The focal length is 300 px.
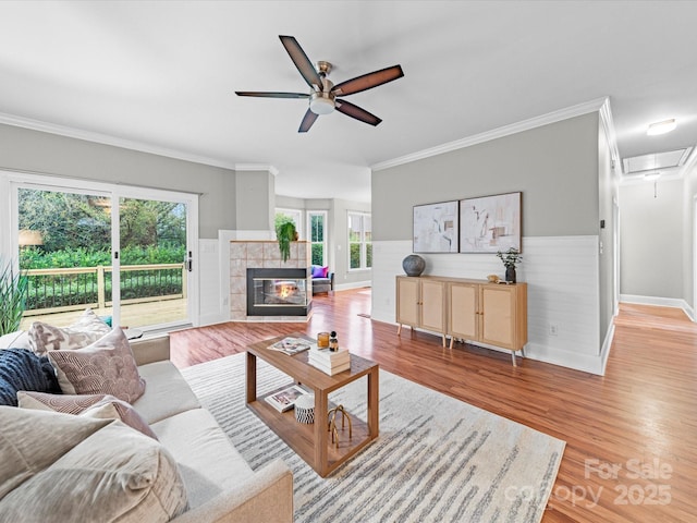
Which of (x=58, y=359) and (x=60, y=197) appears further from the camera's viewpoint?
(x=60, y=197)

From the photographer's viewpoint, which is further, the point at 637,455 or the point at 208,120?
the point at 208,120

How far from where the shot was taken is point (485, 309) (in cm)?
339

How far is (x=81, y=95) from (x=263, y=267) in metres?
3.10

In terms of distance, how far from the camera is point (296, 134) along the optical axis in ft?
12.6

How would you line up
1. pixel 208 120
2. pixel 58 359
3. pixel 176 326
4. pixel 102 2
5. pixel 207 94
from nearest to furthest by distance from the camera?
1. pixel 58 359
2. pixel 102 2
3. pixel 207 94
4. pixel 208 120
5. pixel 176 326

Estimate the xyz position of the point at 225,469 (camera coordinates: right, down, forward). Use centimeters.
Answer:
(-46, 78, 114)

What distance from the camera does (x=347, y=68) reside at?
2443 millimetres

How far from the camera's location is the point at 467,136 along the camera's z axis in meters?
3.90

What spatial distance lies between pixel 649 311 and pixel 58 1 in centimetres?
856

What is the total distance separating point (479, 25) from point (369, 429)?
272cm

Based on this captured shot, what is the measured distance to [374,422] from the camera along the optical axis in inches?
76.8

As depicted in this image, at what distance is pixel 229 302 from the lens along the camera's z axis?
5156mm

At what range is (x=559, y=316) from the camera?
323 centimetres

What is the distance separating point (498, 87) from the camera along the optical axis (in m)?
2.73

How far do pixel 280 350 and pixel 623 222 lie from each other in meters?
7.65

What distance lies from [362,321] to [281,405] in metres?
3.04

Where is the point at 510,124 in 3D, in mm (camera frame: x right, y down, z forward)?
(1885, -1593, 3520)

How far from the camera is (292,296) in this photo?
5359 mm

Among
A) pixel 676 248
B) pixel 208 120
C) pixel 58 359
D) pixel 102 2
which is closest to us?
pixel 58 359

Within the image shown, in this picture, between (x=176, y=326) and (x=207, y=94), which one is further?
(x=176, y=326)

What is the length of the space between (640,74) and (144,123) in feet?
16.1

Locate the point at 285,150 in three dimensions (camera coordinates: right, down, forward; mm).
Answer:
(-925, -1633, 4461)
